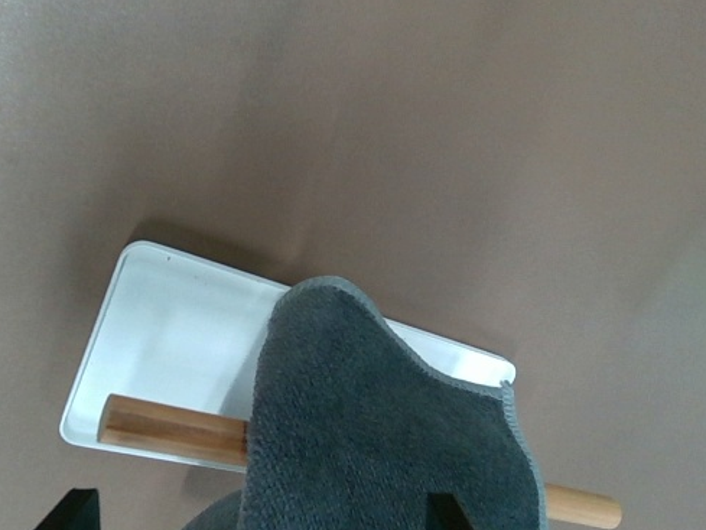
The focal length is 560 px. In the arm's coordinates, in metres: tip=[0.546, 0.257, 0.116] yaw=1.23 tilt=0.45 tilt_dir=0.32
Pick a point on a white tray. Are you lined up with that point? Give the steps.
White tray: at (178, 332)
Where the gripper would land: (261, 490)
Offset right in the picture ≈ -0.015 m
Offset up in the picture ≈ -0.005 m (measured parallel to the ground, though from here the point appears above the landing spot)
Picture right, in the arm's axes = (cos(yaw), sin(yaw)) = (cos(1.23), sin(1.23)) = (0.334, 0.942)
Picture up, in the arm's axes = (-sin(yaw), cos(yaw)) = (-0.942, 0.334)
Move = offset right × picture right + offset up × picture up = -0.015 × (0.334, 0.942) + (-0.005) × (-0.942, 0.334) = (0.000, -0.016) m
Target = tip + move = (0.546, 0.257) + (0.000, -0.016) = (0.546, 0.241) m
Length of the move = √(0.000² + (-0.016)²) = 0.016 m
Lined up (within 0.02 m)? 0.016 < 0.02, so yes
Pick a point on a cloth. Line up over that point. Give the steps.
Cloth: at (361, 431)
Where the gripper would land: (261, 490)
Offset right in the picture ≈ 0.040 m
Offset up in the picture ≈ -0.002 m
Picture right, in the arm's axes = (cos(yaw), sin(yaw)) = (cos(1.23), sin(1.23)) = (0.334, 0.942)
Picture up, in the arm's axes = (-sin(yaw), cos(yaw)) = (-0.942, 0.334)
Move = offset right × picture right + offset up × picture up = 0.040 × (0.334, 0.942) + (-0.002) × (-0.942, 0.334) = (0.015, 0.037) m
Target = tip + move = (0.546, 0.257) + (0.015, 0.037) = (0.561, 0.294) m
Length of the move = √(0.015² + 0.037²) = 0.040 m
Lined up to begin with (within 0.02 m)? 0.040 ≥ 0.02, so no
